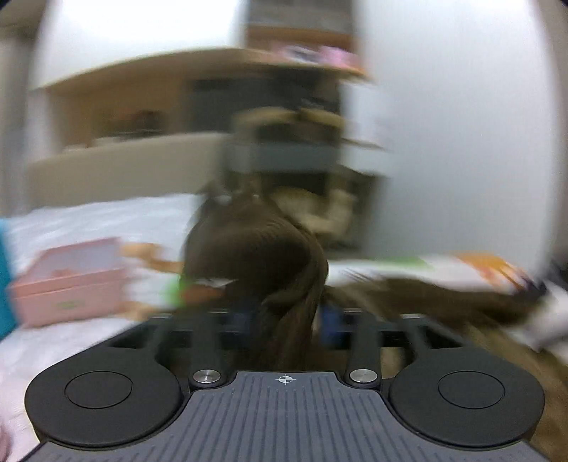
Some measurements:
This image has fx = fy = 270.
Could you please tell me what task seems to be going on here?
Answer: Handling or folding clothing
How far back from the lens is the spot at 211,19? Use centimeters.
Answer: 111.9
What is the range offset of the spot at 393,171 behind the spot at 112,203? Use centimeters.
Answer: 33.9
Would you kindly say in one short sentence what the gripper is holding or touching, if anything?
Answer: The gripper appears to be holding a piece of dark fabric.
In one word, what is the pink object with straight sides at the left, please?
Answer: Box
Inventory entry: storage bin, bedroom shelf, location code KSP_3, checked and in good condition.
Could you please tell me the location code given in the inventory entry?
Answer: KSP_3
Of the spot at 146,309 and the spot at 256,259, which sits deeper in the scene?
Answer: spot at 146,309
